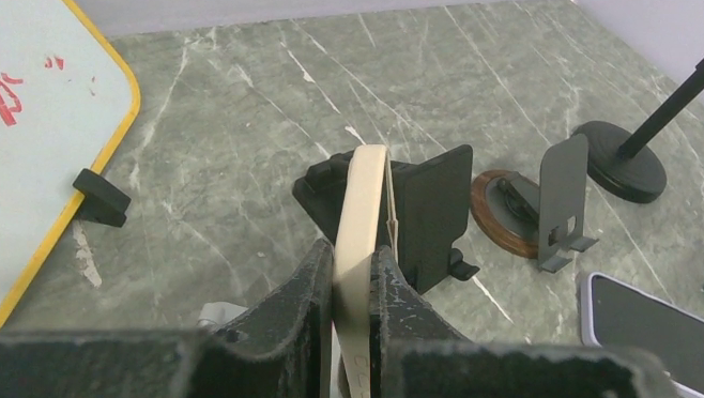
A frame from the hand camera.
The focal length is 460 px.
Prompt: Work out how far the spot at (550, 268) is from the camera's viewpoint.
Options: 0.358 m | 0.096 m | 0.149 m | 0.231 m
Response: 0.358 m

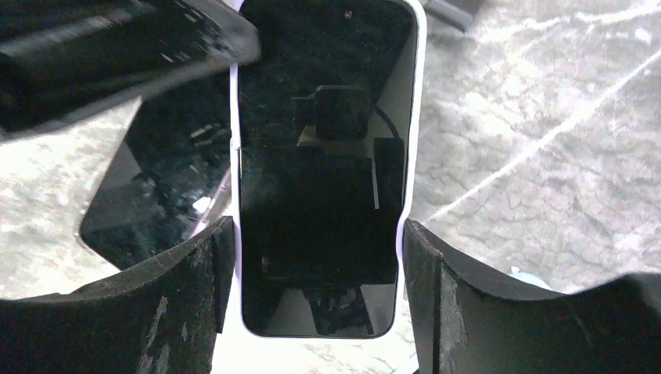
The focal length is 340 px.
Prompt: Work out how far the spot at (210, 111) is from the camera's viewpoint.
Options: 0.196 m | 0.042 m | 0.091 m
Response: 0.196 m

